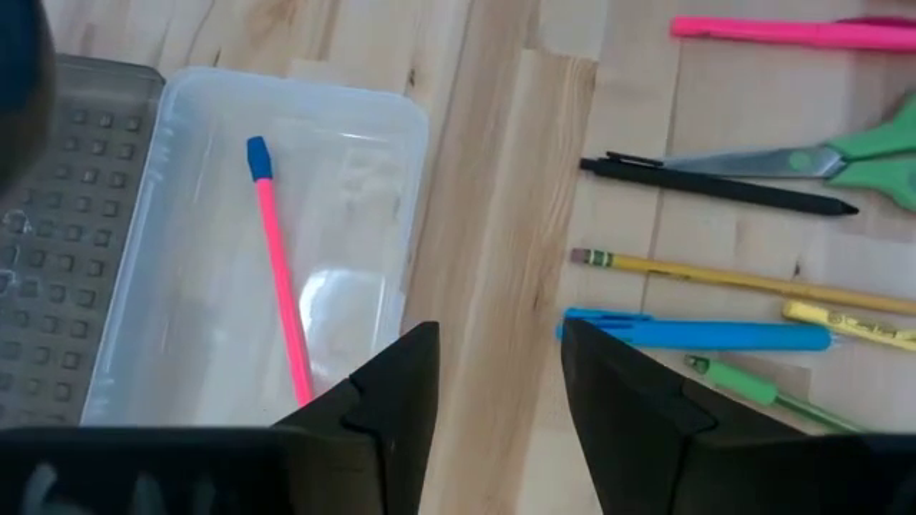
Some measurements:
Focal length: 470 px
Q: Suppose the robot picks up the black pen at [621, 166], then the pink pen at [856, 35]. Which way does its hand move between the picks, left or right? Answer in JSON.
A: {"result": "right"}
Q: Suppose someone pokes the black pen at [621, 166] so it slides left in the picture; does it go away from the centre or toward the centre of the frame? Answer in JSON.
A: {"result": "toward the centre"}
